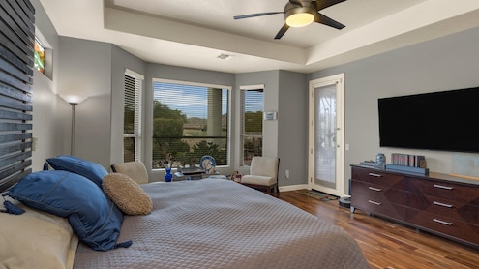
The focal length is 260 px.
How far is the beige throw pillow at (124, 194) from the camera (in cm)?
177.1
